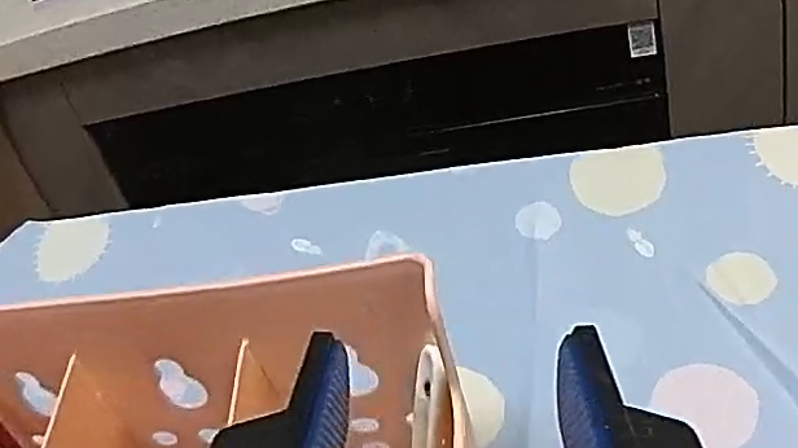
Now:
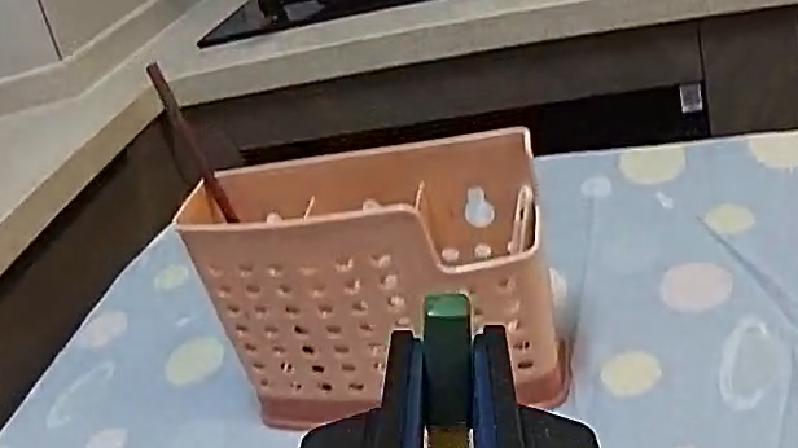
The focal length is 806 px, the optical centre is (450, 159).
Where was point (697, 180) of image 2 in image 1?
[685, 207]
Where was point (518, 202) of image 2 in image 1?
[420, 363]
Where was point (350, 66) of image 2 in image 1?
[204, 18]
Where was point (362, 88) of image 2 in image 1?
[221, 44]
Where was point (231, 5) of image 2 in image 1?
out of view
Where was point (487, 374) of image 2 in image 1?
on the gripper
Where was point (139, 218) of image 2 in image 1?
out of view
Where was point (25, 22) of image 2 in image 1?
out of view
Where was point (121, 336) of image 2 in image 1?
out of view
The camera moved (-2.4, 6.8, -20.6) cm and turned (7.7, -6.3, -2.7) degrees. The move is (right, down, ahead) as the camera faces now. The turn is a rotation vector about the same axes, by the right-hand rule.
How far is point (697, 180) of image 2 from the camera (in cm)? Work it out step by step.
Match in image 1: (685, 207)
Lens distortion: too large to triangulate
Depth ≈ 58.9 cm
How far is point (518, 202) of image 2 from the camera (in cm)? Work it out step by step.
Match in image 1: (420, 363)
Lens distortion: small
With the camera's turn undone = (420, 363) rotated by (-7.7, 6.3, 2.7) degrees = (497, 484)
Parallax in y = 484 - 202 = 282 px
Pixels from centre = 484 - 159 = 325 px
Depth = (focal length · move down - pixels from centre · move ahead) / parallax = (806 · 6.8 - 325 · (-20.6)) / 282 = (5480.8 - (-6695)) / 282 = 12175.8 / 282 = 43.2 cm
